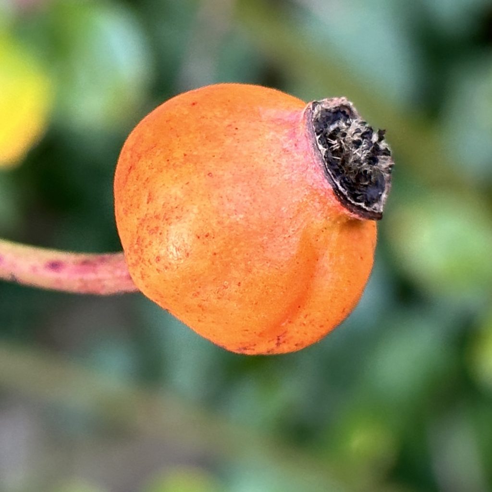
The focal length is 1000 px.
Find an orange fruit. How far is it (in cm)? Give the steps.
Pixel: (252, 213)
Edges: (120, 156), (372, 264)
Size in pixels = √((372 - 120)² + (264 - 156)²) = 274 px
Physical size ≈ 1.9 cm
Distance from the camera = focal length × physical size / size in pixels = 1000 × 1.9 / 274 = 6.9 cm
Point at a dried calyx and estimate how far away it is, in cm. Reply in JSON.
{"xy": [351, 156], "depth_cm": 7.1}
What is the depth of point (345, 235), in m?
0.07
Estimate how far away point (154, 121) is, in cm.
7.0
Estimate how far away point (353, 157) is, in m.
0.07
